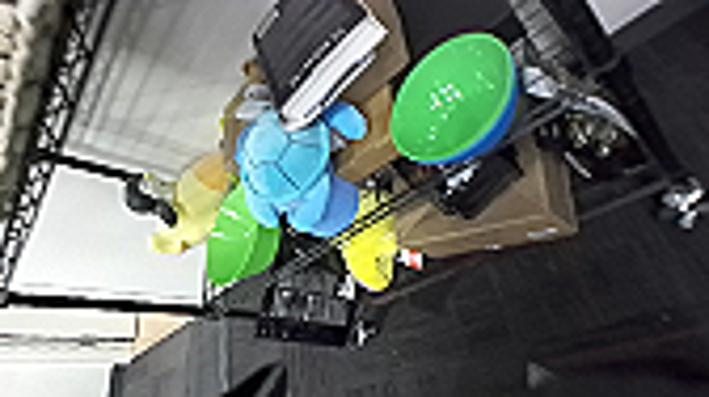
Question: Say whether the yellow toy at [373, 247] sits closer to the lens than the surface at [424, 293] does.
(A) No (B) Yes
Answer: B

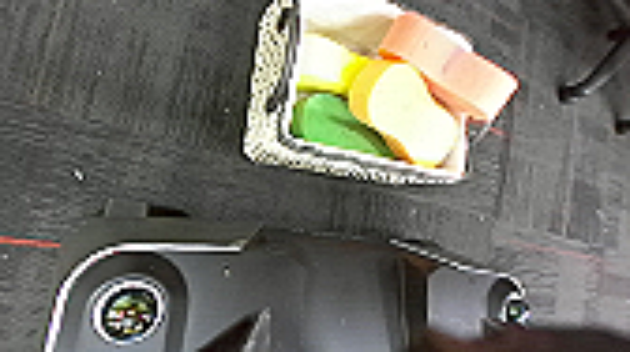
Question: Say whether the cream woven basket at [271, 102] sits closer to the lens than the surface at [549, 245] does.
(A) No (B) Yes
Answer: B

